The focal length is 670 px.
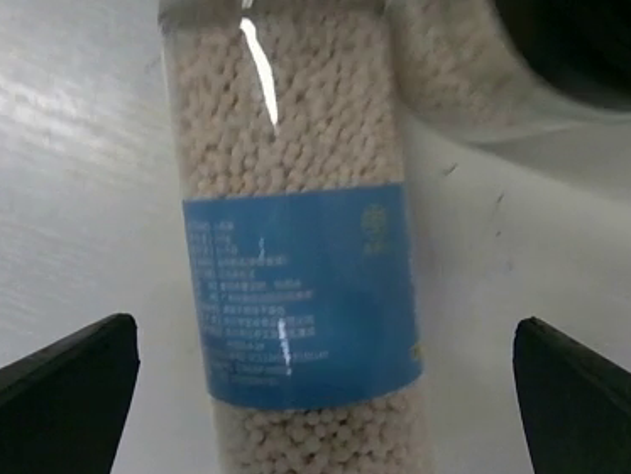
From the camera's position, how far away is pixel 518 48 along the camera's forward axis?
11.6 centimetres

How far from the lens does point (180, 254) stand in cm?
20.5

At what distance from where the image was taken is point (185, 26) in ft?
0.498

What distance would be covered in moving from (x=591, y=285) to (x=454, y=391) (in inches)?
2.29

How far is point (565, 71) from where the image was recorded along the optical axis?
11.1cm

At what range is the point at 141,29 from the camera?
0.653 feet

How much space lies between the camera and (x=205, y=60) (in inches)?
5.90

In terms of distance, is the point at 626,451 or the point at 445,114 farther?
the point at 445,114

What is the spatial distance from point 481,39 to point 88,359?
0.315 ft

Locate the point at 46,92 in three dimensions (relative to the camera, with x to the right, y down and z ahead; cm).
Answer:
(-7.9, -4.2, 19.8)

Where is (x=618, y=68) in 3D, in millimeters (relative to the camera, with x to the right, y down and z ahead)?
(48, -27, 104)

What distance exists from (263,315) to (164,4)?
0.076 metres

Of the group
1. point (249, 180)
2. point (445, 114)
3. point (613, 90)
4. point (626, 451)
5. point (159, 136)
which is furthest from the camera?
point (159, 136)

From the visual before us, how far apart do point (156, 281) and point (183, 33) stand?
0.268 feet

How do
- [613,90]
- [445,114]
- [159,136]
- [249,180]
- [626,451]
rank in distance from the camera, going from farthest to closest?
[159,136] → [445,114] → [249,180] → [613,90] → [626,451]

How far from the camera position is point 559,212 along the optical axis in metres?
0.215

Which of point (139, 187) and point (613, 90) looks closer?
point (613, 90)

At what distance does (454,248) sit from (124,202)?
10.3 centimetres

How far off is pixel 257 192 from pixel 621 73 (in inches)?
3.06

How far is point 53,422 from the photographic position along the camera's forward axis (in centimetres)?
11.0

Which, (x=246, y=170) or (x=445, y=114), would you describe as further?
(x=445, y=114)

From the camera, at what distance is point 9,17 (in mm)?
196

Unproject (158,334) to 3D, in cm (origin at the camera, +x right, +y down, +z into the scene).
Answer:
(-4.8, 3.0, 20.6)
